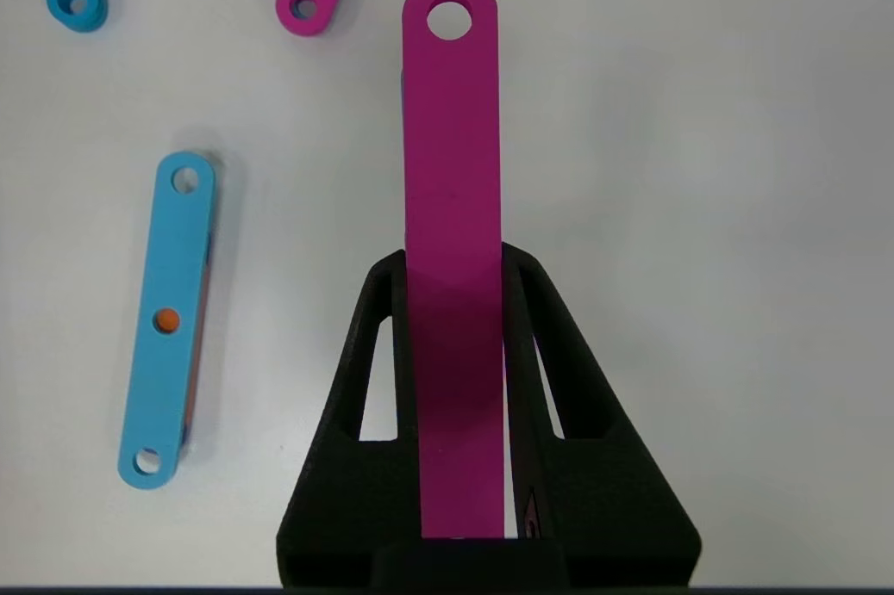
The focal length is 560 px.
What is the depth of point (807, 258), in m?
0.226
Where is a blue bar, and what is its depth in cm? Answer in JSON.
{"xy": [164, 320], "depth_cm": 20.1}
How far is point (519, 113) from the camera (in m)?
0.217
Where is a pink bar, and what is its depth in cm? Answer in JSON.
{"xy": [453, 146], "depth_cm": 12.4}
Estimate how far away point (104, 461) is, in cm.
21.0
